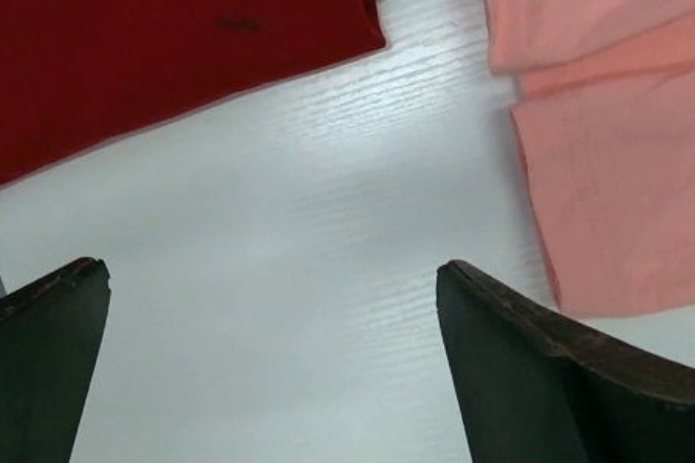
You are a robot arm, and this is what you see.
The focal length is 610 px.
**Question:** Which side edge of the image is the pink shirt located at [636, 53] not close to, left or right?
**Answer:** Left

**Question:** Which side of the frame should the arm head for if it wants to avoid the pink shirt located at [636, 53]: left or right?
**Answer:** Left

